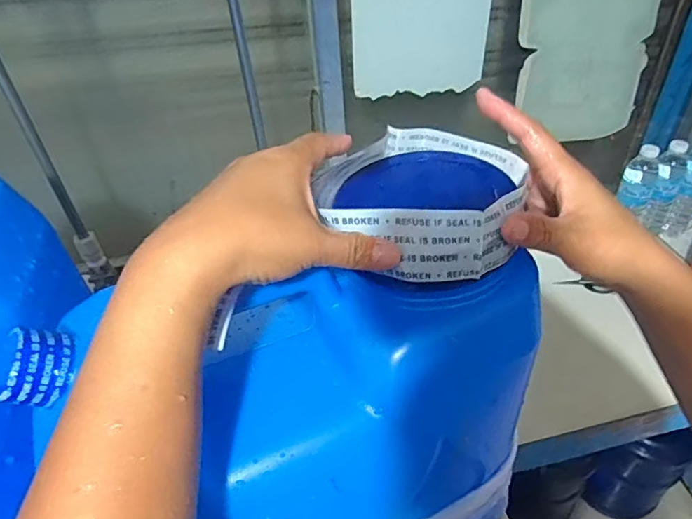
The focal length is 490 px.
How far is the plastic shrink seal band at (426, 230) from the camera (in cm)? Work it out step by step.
Edge pixels: (312, 193), (526, 193)
Actual size ≈ 13.5 cm
Apparent size = 526 - 312 = 214 px
Depth = focal length × actual size / apparent size = 490 × 13.5 / 214 = 30.9 cm
